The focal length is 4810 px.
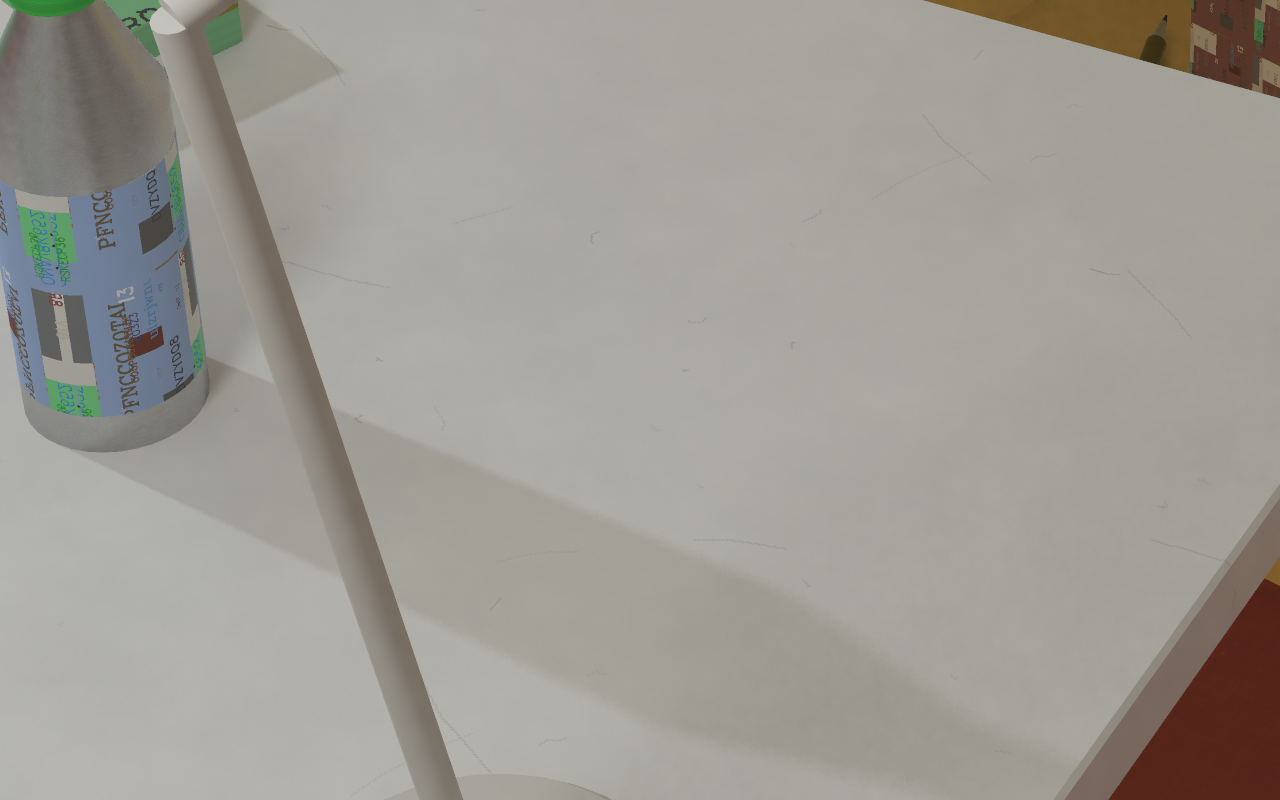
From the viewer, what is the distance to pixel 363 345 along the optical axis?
63.40 inches

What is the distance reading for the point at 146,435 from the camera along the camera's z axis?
5.158 ft

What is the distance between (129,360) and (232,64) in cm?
22.1

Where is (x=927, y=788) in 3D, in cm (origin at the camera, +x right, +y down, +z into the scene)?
(8.5, 11.5, 143.0)

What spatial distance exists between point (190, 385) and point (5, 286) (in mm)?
70

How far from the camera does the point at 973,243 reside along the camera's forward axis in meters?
1.64

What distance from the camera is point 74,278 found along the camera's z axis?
1528mm

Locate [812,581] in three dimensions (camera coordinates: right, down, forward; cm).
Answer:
(5.4, 5.7, 150.5)

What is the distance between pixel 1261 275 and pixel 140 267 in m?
0.38

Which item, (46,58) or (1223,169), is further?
(1223,169)

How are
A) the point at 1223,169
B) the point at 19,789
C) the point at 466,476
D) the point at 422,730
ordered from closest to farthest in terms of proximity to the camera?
the point at 422,730 → the point at 19,789 → the point at 466,476 → the point at 1223,169

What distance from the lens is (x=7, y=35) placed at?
150.1cm

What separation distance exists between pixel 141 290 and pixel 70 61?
0.09 meters

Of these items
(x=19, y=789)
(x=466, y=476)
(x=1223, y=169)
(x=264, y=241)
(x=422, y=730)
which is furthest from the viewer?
(x=1223, y=169)

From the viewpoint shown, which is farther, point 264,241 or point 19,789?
point 19,789

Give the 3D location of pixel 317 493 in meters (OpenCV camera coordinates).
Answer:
(-0.084, 0.024, 1.251)

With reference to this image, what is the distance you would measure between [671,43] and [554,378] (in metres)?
0.20

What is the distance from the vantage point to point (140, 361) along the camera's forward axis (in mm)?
1553

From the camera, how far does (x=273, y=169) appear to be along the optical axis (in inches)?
66.59

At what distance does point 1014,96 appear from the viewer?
1703 millimetres

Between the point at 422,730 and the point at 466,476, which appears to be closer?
the point at 422,730

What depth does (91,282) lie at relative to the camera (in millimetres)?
1529

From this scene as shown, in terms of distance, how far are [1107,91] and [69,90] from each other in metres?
0.40
